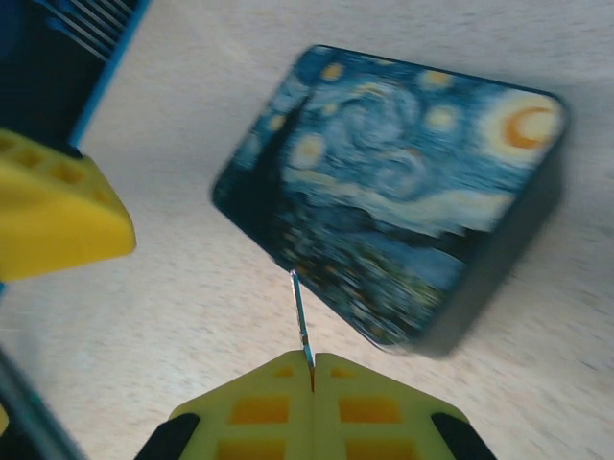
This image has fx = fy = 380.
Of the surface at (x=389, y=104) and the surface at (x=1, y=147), the surface at (x=389, y=104) is lower.
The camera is 227 mm above the work surface.
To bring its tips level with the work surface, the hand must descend 143 mm.
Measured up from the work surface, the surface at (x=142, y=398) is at 0 mm.
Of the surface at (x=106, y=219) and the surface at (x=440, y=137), the surface at (x=106, y=219) is higher.
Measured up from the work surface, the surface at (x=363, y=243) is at 75 mm.
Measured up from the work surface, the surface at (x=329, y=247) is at 75 mm.
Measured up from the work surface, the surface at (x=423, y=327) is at 74 mm.
